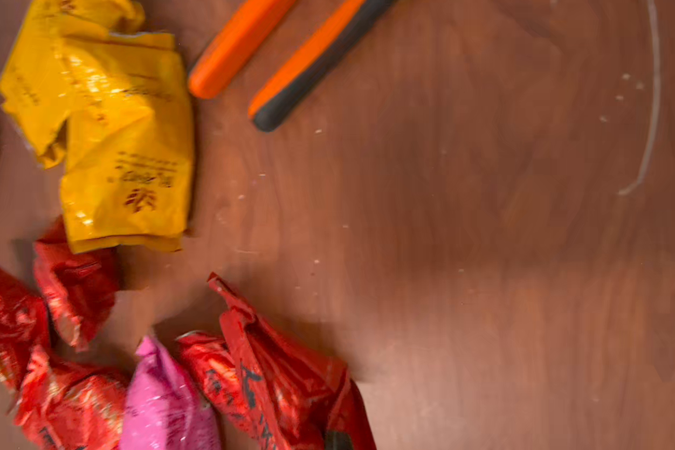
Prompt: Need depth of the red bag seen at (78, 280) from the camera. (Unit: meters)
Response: From where the picture was taken, the red bag seen at (78, 280) is about 0.192 m away.

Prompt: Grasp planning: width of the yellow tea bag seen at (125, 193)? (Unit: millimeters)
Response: The yellow tea bag seen at (125, 193) is approximately 63 mm in width.

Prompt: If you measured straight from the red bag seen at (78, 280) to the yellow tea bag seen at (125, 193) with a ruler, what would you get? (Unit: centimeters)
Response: The 3D distance between the red bag seen at (78, 280) and the yellow tea bag seen at (125, 193) comes to 5.5 cm.

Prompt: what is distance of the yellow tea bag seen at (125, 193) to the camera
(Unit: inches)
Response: Seen from the camera, the yellow tea bag seen at (125, 193) lies at a depth of 6.9 in.

